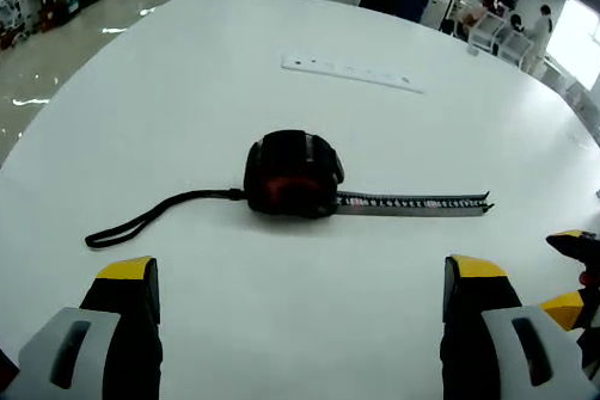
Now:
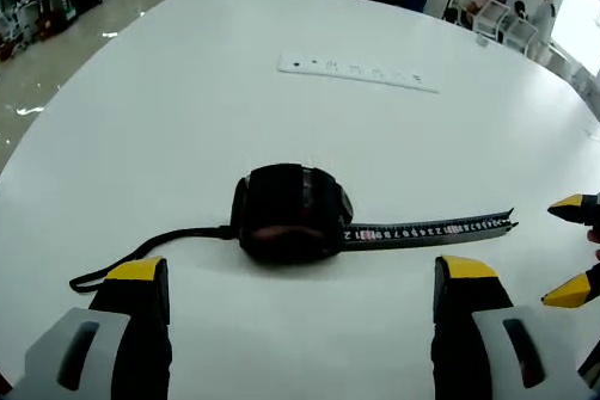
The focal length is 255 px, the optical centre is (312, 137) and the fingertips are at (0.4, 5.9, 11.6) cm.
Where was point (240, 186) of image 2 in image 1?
[254, 148]
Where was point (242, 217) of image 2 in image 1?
[256, 170]
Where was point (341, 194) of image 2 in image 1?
[335, 157]
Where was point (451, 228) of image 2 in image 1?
[430, 203]
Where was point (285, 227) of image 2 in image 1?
[291, 178]
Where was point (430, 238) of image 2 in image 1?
[412, 209]
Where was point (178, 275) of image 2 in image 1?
[191, 230]
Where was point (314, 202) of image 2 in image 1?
[314, 161]
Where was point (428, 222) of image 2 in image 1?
[410, 196]
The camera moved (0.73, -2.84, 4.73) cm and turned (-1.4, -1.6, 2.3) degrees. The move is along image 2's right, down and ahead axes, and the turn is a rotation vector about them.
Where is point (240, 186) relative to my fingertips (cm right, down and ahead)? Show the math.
Match in image 1: (254, 148)
Lens distortion: small
Without the rotation = (254, 148) rotated by (1.4, 1.6, -2.3) degrees = (262, 144)
Parallax in y = 144 - 186 = -42 px
Pixels from centre = 144 - 137 = 7 px
Depth = (focal length × move down - pixels from centre × move ahead) / parallax = (255 × (-2.84) - 7 × 4.73) / (-42) = (-724.2 - 33.11) / (-42) = -757.31 / (-42) = 18.0 cm
Right of the camera ≈ -5.3 cm
Down from the camera ≈ 3.6 cm
From the fingertips = (right, down, depth) - fingertips = (-5.3, 3.6, 18.0) - (0.4, 5.9, 11.6) = (-5.7, -2.3, 6.4) cm
Between the fingers? no
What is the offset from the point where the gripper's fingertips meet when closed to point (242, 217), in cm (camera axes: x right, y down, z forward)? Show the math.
Match in image 1: (256, 170)
Lens distortion: too large to triangulate
Depth ≈ 15.8 cm
Right of the camera ≈ -4.6 cm
Down from the camera ≈ 5.3 cm
From the fingertips = (right, down, depth) - fingertips = (-4.6, 5.3, 15.8) - (0.4, 5.9, 11.6) = (-5.0, -0.6, 4.2) cm
Between the fingers? no
